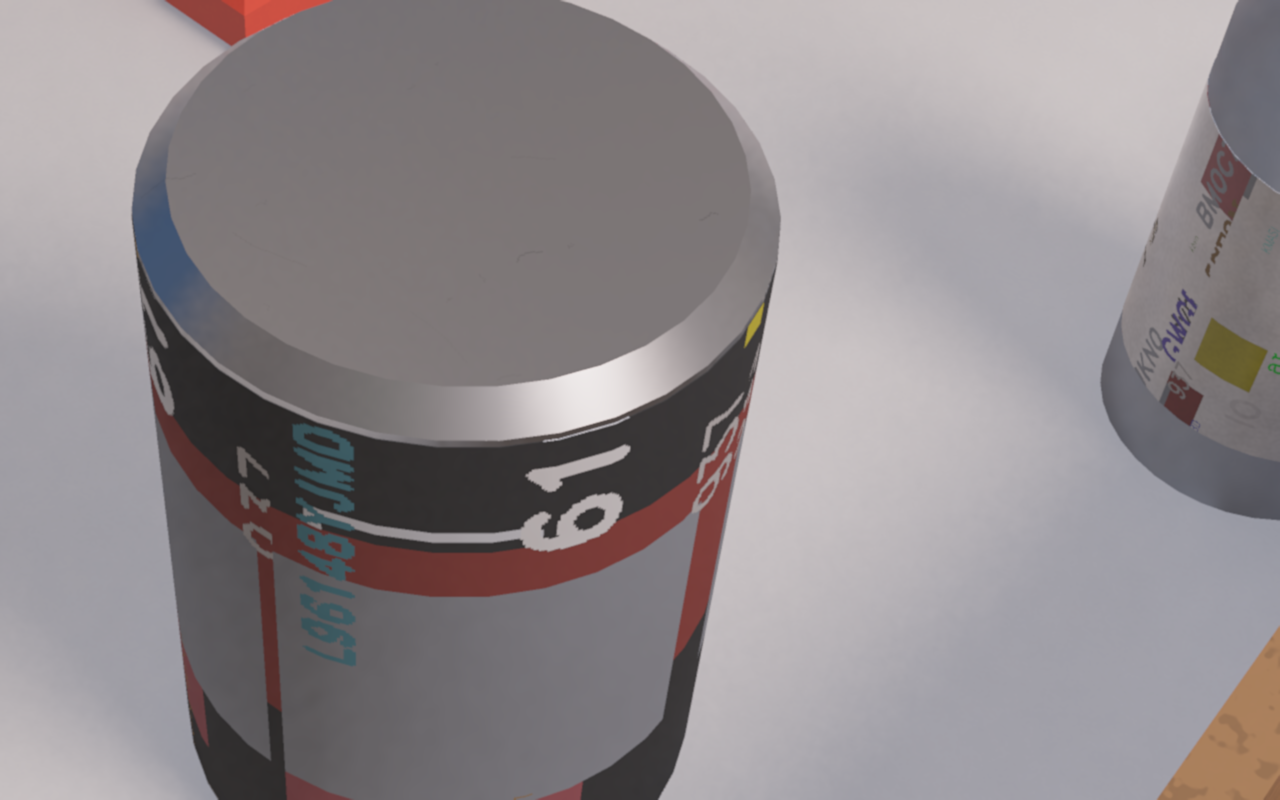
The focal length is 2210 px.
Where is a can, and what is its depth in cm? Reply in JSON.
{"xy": [448, 396], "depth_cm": 22.9}
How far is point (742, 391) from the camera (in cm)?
25.6
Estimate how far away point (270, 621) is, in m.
0.26
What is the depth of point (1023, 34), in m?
0.45
